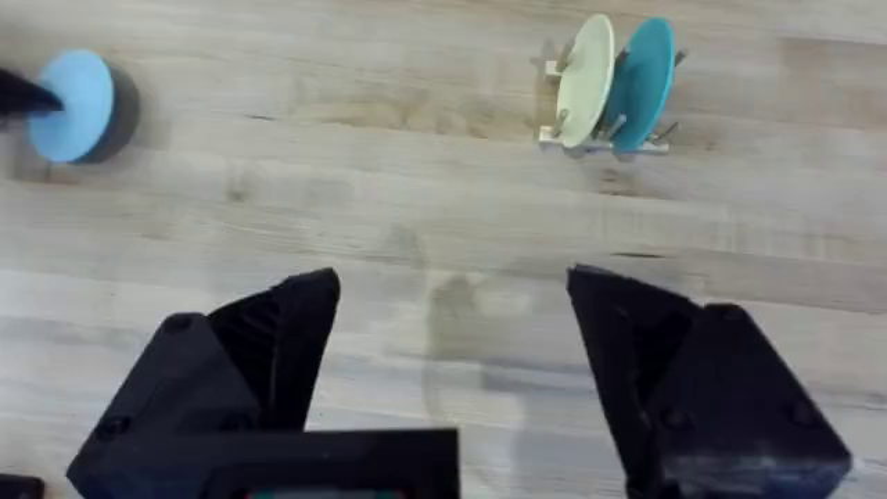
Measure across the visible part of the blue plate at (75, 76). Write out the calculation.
Real span ≈ 11.4 cm
Edges: (60, 161), (86, 50)
Span in the image = sqrt((86 - 60)^2 + (161 - 50)^2) = 114 px
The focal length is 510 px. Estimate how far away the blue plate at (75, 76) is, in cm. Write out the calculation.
Depth = focal length * real span / span in the image = 510 * 11.4 / 114 = 51.0 cm
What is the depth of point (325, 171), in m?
0.515
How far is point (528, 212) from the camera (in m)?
0.507
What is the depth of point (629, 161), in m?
0.510
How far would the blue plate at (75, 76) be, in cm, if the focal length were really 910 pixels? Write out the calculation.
Depth = focal length * real span / span in the image = 910 * 11.4 / 114 = 91.0 cm
